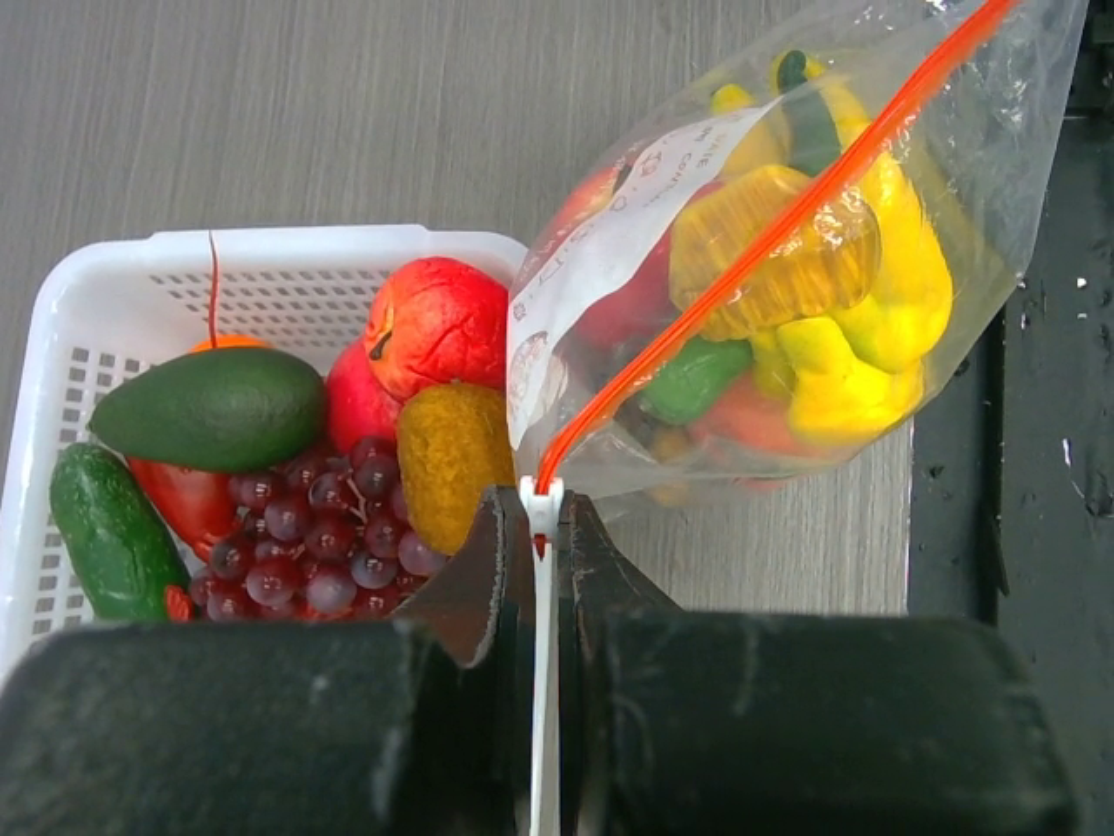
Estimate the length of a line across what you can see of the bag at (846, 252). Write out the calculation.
Physical size ~ 16.6 cm
Endpoints: (531, 252), (1031, 252)
Size in the image = 1031 - 531 = 500 px
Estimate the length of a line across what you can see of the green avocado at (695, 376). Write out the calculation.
Physical size ~ 2.9 cm
Endpoints: (657, 417), (730, 340)
Size in the image = sqrt((730 - 657)**2 + (417 - 340)**2) = 106 px
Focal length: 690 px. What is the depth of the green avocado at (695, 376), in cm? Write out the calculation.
Depth = focal length * physical size / size in the image = 690 * 2.9 / 106 = 18.9 cm
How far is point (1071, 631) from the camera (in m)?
0.332
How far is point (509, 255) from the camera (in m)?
0.295
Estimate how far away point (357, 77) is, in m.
0.442
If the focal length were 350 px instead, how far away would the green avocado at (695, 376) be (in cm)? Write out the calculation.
Depth = focal length * physical size / size in the image = 350 * 2.9 / 106 = 9.6 cm
